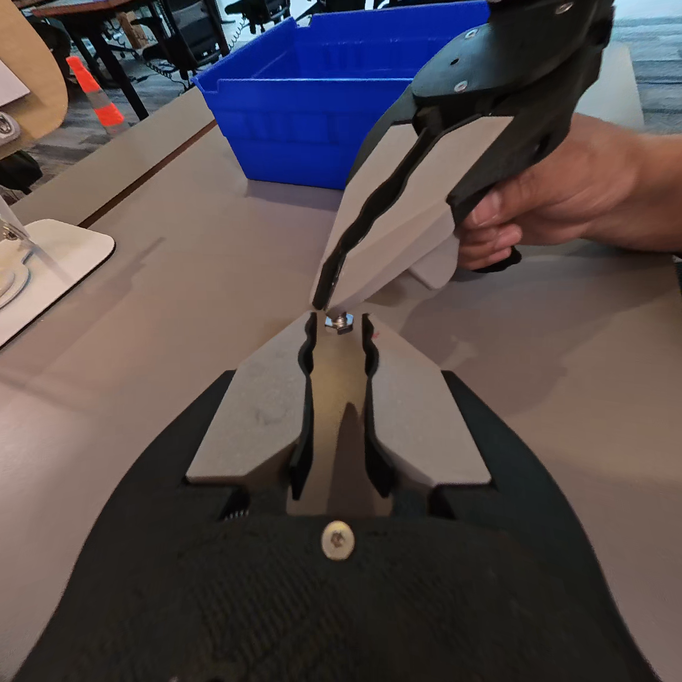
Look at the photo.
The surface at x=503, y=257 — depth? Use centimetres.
I'd estimate 18.8 cm.
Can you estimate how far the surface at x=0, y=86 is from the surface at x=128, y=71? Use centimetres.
I get 515.7 cm.
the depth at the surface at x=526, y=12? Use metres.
Around 0.123 m.
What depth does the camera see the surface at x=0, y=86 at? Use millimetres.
Estimated at 204 mm.
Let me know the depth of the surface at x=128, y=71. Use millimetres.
Estimated at 3531 mm.
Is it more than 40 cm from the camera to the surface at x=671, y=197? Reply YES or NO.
NO
